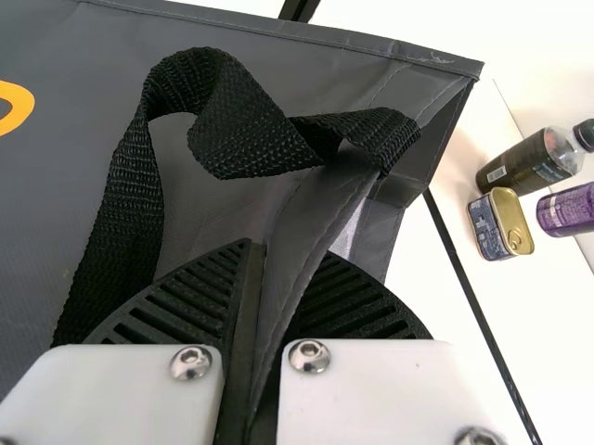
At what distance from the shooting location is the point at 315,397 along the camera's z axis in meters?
0.065

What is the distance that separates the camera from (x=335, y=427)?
6.1 centimetres

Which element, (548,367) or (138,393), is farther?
(548,367)

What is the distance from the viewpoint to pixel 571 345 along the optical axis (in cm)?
52.7

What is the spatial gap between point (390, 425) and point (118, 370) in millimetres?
52

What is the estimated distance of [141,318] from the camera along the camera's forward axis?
91 mm

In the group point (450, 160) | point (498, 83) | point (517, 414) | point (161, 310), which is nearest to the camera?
point (161, 310)

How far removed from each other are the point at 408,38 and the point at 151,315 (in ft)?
1.734

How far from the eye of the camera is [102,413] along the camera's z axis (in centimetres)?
6.2

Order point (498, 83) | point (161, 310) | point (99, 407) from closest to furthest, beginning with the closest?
point (99, 407) < point (161, 310) < point (498, 83)

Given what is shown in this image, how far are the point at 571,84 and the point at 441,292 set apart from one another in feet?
1.421

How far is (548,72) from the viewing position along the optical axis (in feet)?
2.026

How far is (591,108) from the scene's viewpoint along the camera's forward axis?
22.58 inches

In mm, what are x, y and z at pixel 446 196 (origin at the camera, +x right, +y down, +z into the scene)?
(221, -31, 532)

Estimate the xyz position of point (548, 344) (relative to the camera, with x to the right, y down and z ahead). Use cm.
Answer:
(35.8, 18.2, 50.9)

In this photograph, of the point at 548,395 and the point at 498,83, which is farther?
the point at 498,83

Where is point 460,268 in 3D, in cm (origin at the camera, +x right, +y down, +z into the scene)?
(22.4, 7.1, 49.2)

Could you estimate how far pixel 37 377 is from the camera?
0.223ft

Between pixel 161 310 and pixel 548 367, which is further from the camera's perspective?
pixel 548 367

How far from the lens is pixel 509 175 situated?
20.44 inches

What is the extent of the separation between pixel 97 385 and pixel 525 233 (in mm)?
563

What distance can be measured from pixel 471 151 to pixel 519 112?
177 mm

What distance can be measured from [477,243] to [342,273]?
483 millimetres
